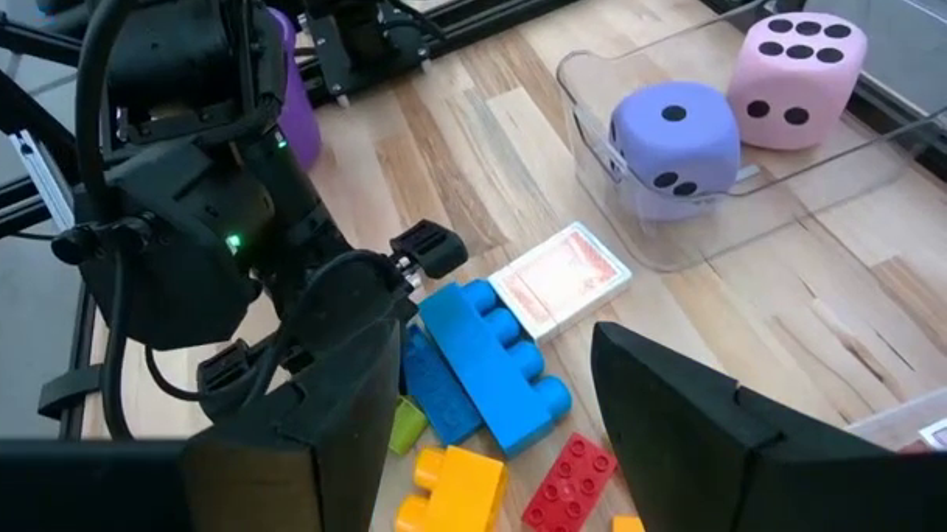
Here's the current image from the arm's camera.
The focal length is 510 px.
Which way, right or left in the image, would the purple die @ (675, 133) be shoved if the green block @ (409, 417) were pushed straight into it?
Right.
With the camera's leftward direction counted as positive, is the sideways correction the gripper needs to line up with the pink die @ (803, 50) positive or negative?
Negative.
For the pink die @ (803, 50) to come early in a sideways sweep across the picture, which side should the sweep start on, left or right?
Right.
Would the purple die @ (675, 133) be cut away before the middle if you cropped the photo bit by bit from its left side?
No.
